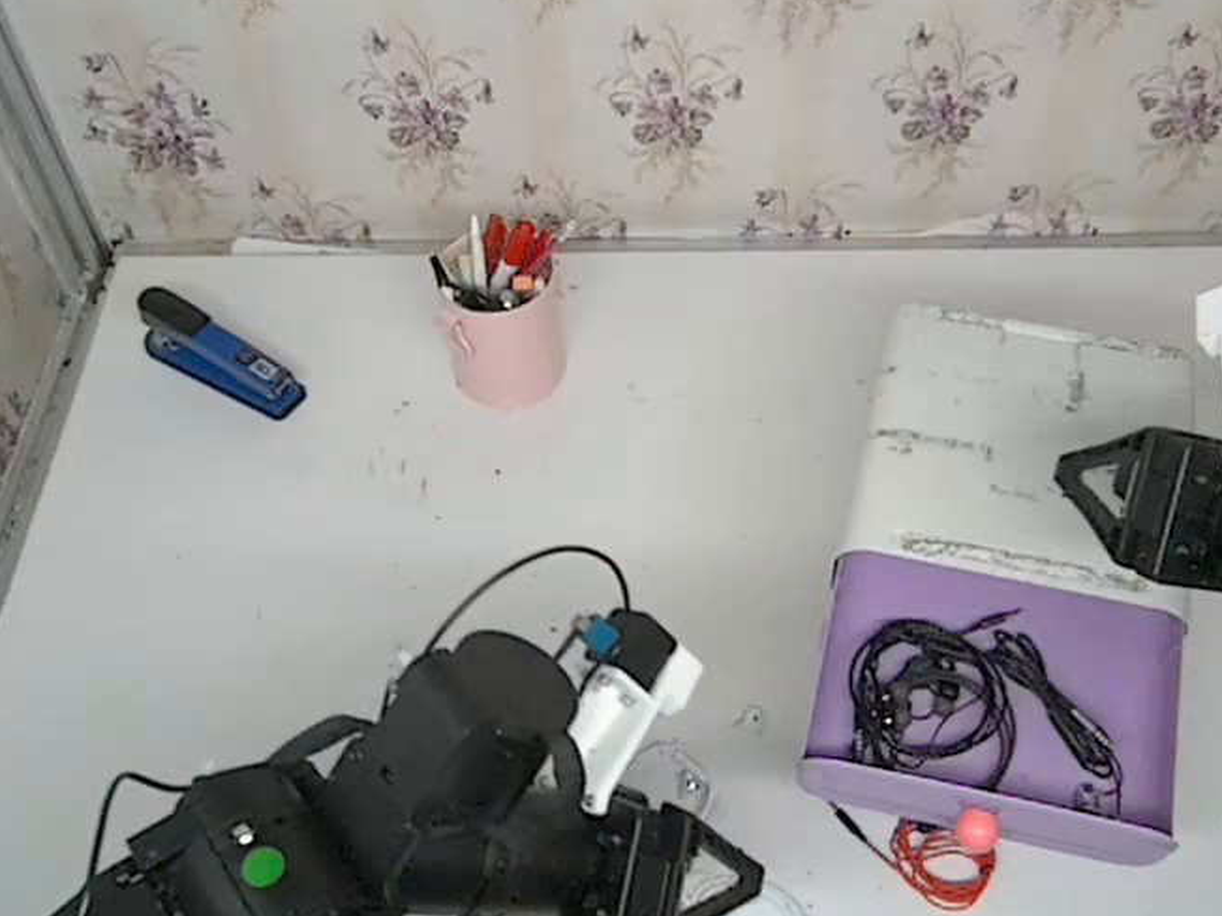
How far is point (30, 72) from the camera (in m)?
1.11
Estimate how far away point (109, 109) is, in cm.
115.0
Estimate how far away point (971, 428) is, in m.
0.82
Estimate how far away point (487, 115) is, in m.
1.17
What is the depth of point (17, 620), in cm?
99.6
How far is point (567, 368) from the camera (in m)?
1.14
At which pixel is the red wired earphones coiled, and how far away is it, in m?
(952, 866), 0.880 m
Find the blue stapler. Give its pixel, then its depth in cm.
(183, 338), 111.8 cm
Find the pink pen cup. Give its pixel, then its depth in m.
(502, 361), 1.123 m
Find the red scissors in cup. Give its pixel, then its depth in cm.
(520, 246), 106.2 cm
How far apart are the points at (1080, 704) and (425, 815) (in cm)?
40.1
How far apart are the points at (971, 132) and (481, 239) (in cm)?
43.8
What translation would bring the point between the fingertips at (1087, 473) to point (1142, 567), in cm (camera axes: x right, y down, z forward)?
-0.6, 3.3, -10.4
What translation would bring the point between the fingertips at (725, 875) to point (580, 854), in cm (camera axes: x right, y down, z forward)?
-6.6, -3.9, -8.1
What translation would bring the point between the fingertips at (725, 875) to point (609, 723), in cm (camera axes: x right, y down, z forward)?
-5.6, -8.7, -4.3
